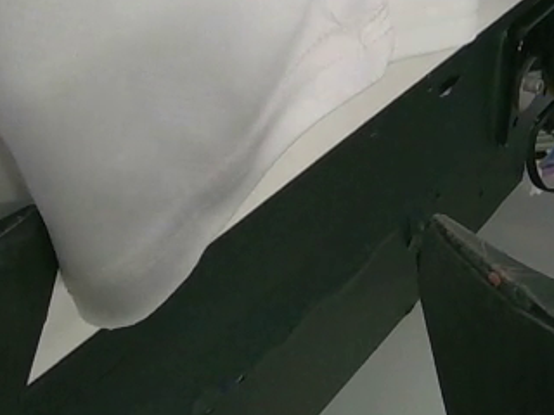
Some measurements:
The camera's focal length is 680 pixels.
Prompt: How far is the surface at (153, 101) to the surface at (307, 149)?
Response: 8.3 centimeters

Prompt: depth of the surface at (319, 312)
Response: 27.8 centimeters

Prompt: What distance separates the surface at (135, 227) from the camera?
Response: 16.1 centimeters

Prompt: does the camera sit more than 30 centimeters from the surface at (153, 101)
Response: No

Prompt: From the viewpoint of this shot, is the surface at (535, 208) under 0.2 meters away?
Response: No

